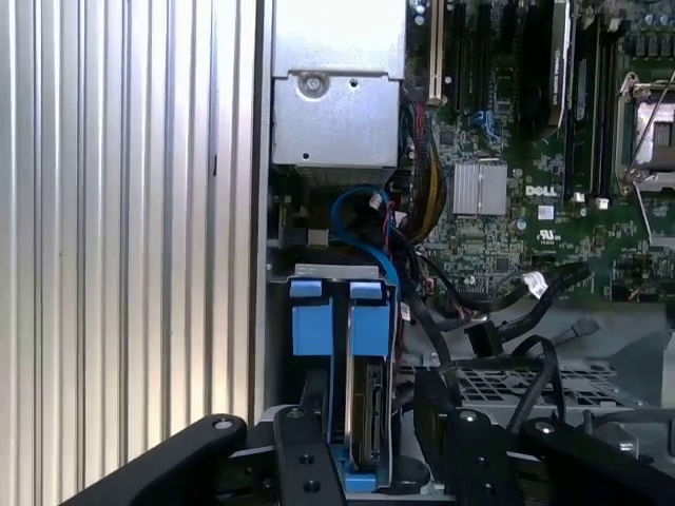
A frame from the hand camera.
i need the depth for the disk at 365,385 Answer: 227 millimeters
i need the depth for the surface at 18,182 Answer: 378 millimeters
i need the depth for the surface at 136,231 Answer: 378 millimeters
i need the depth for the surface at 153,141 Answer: 375 millimeters
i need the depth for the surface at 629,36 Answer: 342 millimeters
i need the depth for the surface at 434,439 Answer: 121 millimeters
